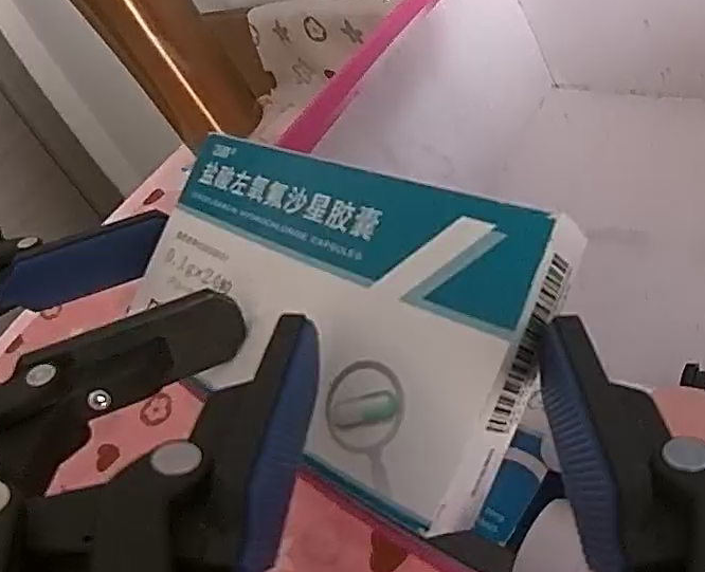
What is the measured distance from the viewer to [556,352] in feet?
0.351

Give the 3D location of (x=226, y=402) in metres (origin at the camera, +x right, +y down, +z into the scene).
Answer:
(-0.019, 0.018, 0.096)

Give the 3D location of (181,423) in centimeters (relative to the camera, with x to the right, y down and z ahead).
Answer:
(-8.7, 7.2, 31.9)

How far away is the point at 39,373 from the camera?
124 mm

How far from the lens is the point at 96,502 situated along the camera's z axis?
0.081 m

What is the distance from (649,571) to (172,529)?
0.187 feet

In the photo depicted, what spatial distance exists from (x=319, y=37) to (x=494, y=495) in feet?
1.183

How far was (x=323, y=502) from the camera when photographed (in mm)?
256

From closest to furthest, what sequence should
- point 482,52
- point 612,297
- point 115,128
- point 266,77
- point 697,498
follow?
point 697,498
point 612,297
point 482,52
point 266,77
point 115,128

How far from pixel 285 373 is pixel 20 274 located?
0.115m

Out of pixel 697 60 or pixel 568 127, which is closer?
pixel 697 60

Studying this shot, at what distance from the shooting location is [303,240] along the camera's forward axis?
0.150 m

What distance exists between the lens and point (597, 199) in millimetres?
273

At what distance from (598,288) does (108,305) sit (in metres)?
0.310

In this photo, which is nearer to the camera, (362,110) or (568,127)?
(362,110)

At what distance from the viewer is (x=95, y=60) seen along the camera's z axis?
1.098 metres

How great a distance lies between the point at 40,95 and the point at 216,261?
1.343m

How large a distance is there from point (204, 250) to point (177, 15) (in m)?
0.319

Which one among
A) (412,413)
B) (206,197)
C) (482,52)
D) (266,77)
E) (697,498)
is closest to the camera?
(697,498)

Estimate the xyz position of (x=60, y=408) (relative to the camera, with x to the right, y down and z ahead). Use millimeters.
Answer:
(-60, 27, 123)

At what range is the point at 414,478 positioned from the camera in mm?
117

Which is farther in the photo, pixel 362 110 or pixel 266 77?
pixel 266 77

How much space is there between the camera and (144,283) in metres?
0.182
